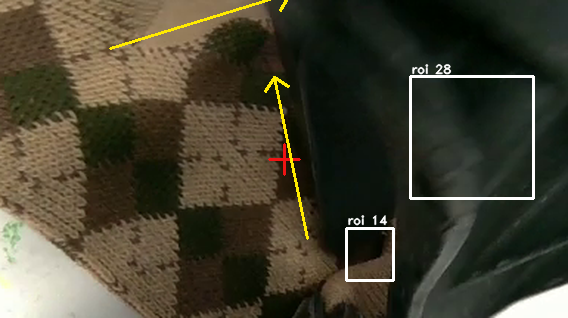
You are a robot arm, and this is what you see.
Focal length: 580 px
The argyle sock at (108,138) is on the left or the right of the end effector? left
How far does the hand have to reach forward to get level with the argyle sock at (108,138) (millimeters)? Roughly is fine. approximately 13 millimeters
